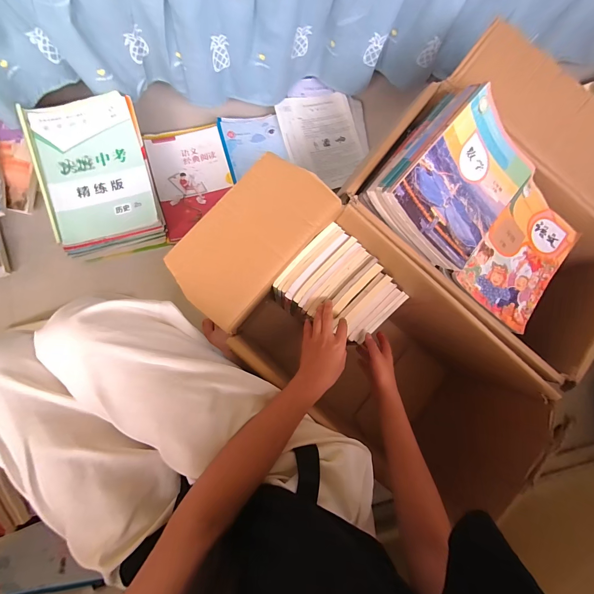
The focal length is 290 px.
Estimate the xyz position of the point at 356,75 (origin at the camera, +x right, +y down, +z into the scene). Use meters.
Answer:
(0.151, -0.566, 0.744)

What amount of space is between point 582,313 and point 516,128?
41.6cm

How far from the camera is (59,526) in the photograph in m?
0.347

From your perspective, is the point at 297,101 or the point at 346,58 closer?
the point at 346,58

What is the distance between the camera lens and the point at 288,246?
465mm

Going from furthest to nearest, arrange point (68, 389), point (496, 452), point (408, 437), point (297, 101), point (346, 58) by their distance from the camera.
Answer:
1. point (297, 101)
2. point (346, 58)
3. point (496, 452)
4. point (408, 437)
5. point (68, 389)

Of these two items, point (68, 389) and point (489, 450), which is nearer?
point (68, 389)

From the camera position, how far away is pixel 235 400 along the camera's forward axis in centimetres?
39.0

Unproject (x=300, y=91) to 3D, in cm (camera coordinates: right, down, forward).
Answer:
(1.0, -57.1, 81.2)

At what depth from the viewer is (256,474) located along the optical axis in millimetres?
353

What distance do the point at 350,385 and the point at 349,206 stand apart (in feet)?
1.514

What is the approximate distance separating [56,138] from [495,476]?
115.8 cm

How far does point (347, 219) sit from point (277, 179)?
0.146 metres

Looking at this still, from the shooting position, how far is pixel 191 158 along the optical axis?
29.10 inches

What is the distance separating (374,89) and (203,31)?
515mm

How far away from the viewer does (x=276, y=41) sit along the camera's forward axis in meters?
0.617

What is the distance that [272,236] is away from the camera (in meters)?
0.459

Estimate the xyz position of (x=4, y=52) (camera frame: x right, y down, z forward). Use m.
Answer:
(-0.542, -0.453, 0.539)

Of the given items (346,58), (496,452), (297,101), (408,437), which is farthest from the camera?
(297,101)

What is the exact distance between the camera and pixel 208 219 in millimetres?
442

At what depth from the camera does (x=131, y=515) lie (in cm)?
36.5

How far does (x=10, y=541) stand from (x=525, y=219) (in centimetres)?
123.2

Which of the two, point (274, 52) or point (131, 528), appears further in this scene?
point (274, 52)
